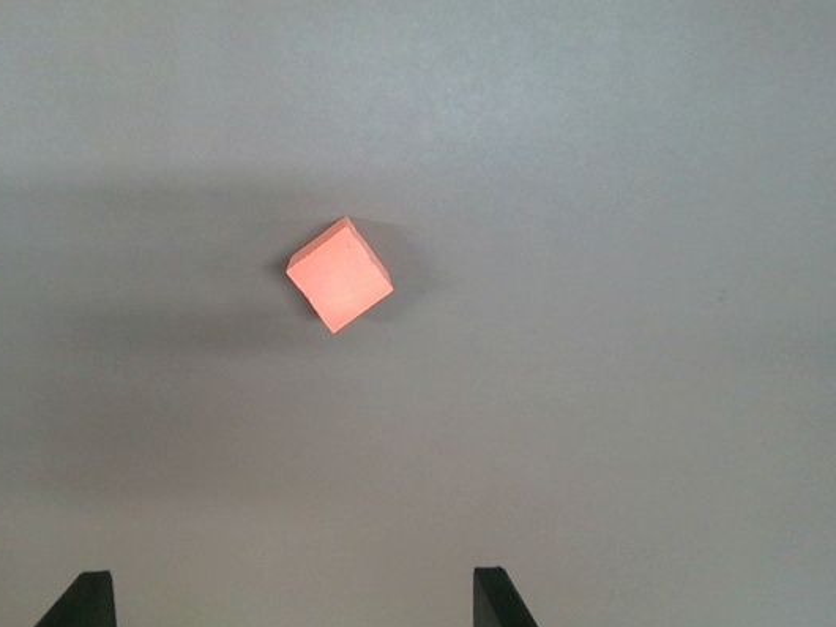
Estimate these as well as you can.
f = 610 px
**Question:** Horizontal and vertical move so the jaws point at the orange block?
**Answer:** The move is 1.5 cm to the right and 8.9 cm up.

